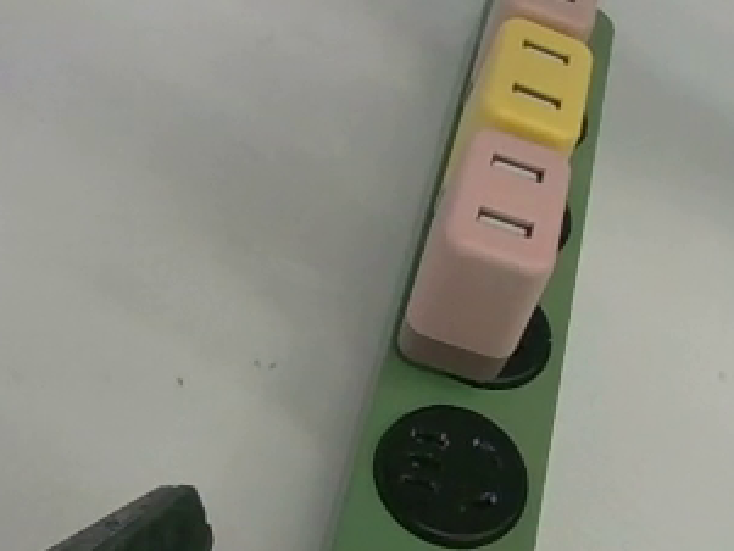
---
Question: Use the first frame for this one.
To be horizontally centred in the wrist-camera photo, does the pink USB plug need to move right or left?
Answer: left

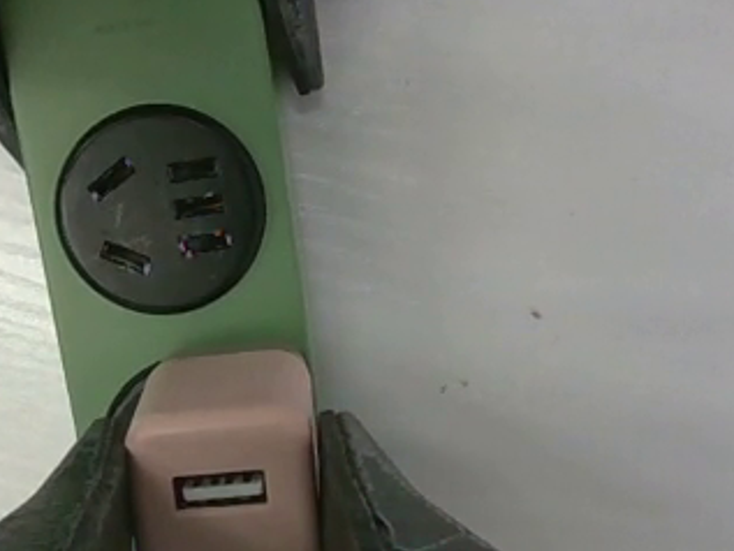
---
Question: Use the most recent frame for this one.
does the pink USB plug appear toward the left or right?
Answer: left

